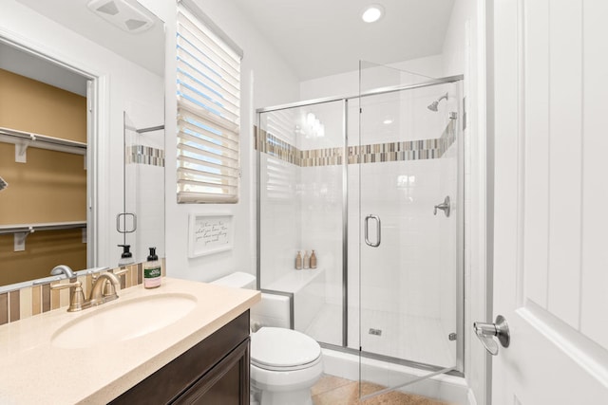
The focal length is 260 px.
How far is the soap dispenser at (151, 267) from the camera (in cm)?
111.2
